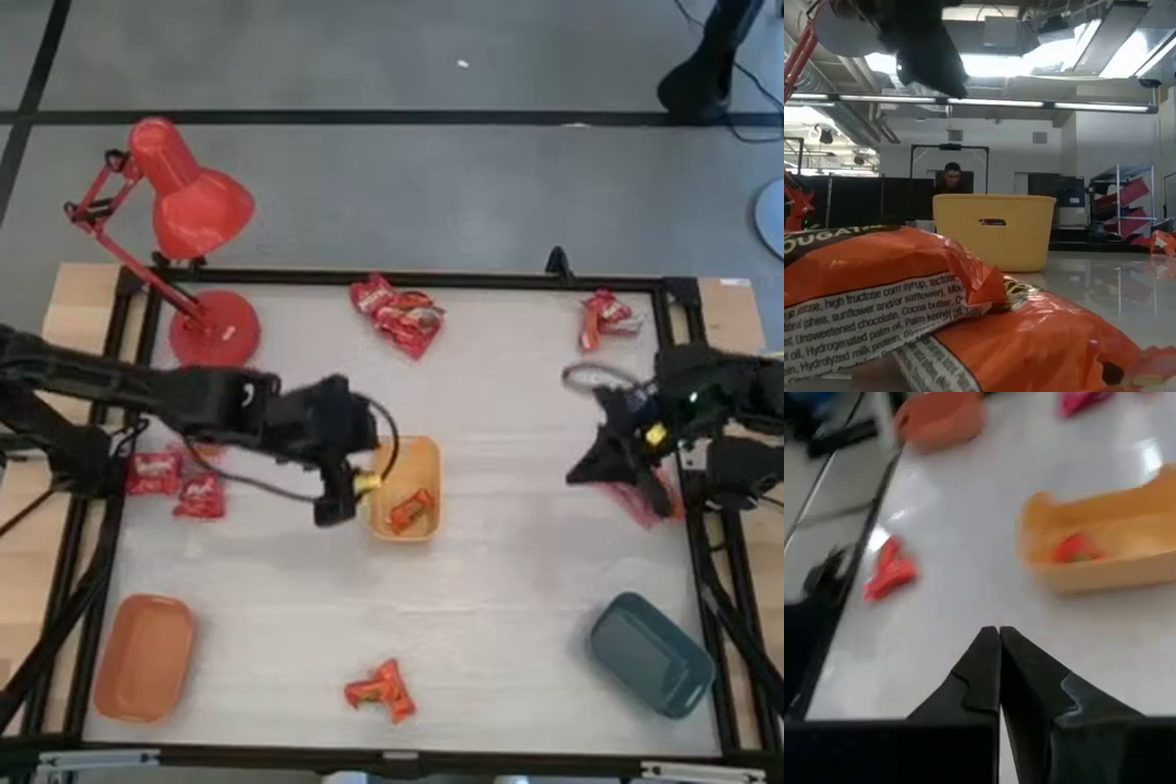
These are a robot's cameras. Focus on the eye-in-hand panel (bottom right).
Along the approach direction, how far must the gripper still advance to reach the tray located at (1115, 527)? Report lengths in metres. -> About 0.272 m
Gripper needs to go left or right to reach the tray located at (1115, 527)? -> Right
